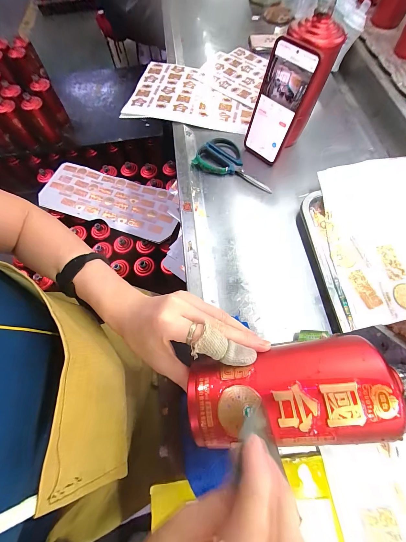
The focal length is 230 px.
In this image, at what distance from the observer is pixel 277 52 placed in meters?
0.356

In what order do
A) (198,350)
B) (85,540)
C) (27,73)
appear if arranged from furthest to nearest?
(27,73), (85,540), (198,350)

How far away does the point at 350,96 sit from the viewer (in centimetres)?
57.4

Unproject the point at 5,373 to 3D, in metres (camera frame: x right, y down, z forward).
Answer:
(-0.141, 0.073, 0.165)

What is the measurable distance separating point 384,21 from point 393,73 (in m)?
0.322

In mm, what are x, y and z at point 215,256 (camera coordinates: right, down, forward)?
(21, -24, 380)

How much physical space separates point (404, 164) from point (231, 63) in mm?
505

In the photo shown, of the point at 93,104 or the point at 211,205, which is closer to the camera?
the point at 211,205

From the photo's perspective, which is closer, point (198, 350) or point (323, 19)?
point (198, 350)

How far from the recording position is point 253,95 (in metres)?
0.555

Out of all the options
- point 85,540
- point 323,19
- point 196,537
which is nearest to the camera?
point 196,537

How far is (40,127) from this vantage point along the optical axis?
1003 mm

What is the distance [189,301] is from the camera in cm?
23.0

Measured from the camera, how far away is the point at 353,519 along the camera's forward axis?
25.0cm

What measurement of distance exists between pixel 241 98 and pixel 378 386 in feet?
2.052

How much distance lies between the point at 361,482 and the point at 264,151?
1.692 feet

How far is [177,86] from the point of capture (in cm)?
55.1

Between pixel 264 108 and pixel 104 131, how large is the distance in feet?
3.256

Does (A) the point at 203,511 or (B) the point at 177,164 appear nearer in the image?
(A) the point at 203,511

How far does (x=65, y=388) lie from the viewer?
14.9cm

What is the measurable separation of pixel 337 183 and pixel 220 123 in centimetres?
28.1

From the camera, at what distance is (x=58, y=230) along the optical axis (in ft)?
1.021

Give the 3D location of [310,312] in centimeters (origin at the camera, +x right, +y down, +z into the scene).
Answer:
(18.8, 7.3, 40.1)
